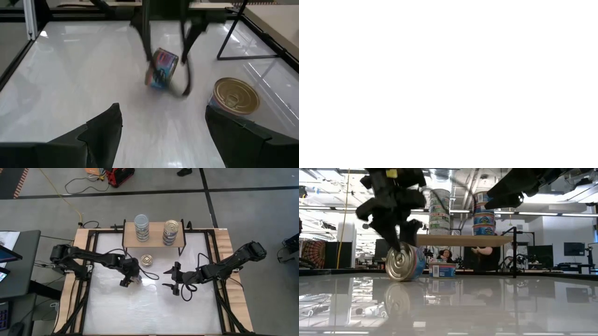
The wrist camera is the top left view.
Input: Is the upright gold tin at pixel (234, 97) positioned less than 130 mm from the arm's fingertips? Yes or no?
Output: No.
